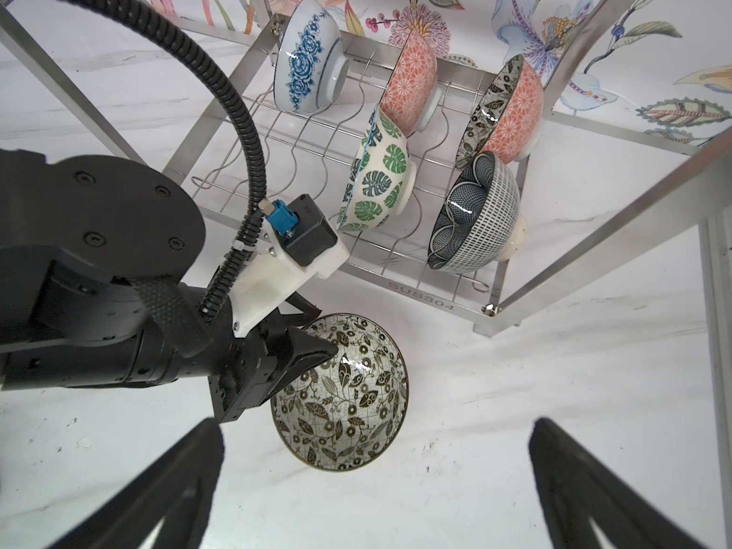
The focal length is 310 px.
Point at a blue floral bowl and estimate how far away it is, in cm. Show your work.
Location: (311, 66)
Endpoints: (279, 50), (347, 64)
Span in the image = sqrt((347 - 279)^2 + (64 - 50)^2) = 69 px
Actual span ≈ 7.5 cm
Distance = focal length * actual span / span in the image = 310 * 7.5 / 69 = 33.7 cm
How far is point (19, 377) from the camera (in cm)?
13.4
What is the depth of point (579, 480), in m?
0.073
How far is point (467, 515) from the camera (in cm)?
28.2
